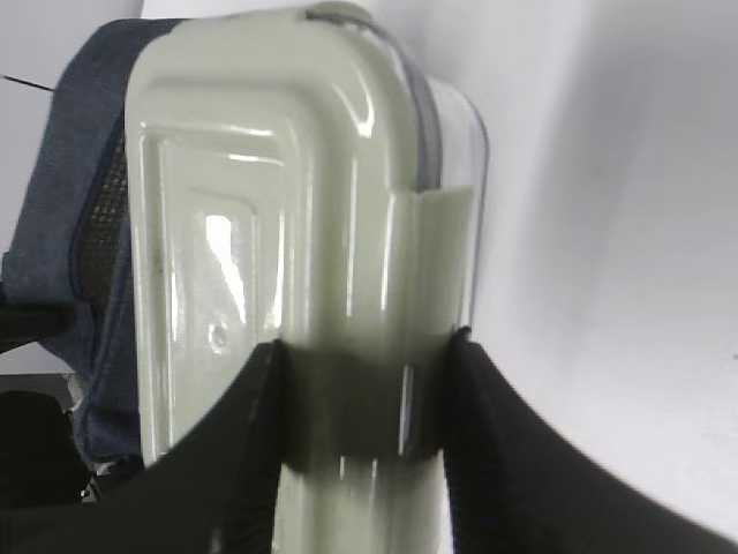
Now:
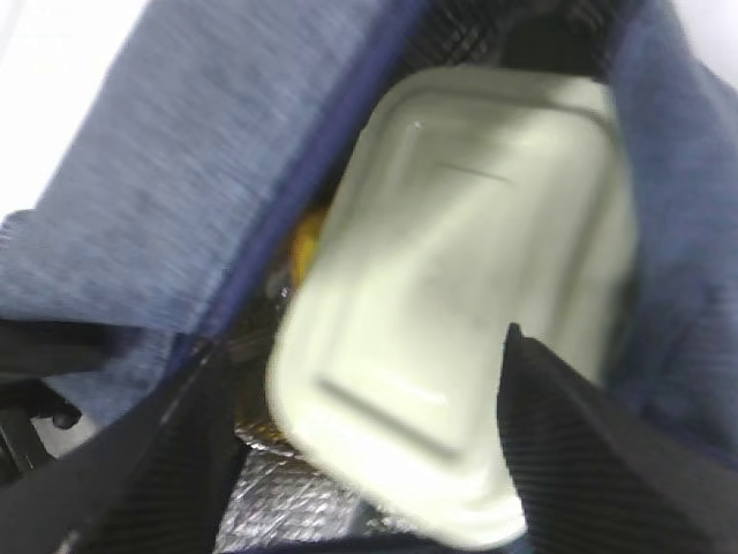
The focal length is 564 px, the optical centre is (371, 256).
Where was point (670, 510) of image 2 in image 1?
on the gripper
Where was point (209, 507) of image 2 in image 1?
on the gripper
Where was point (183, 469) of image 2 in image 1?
on the gripper
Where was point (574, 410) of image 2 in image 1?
on the gripper
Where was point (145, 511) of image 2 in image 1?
on the gripper
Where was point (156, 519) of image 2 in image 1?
on the gripper
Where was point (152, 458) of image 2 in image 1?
on the gripper
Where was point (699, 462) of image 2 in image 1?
on the gripper
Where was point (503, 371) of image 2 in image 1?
on the gripper
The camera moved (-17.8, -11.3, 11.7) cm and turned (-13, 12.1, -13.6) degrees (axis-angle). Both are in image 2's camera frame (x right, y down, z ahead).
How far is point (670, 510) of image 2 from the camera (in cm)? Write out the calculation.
Match in image 1: it moves with the camera, so can't triangulate
Depth ≈ 6.3 cm
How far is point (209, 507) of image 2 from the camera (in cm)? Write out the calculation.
Match in image 1: it moves with the camera, so can't triangulate
Depth ≈ 10.3 cm
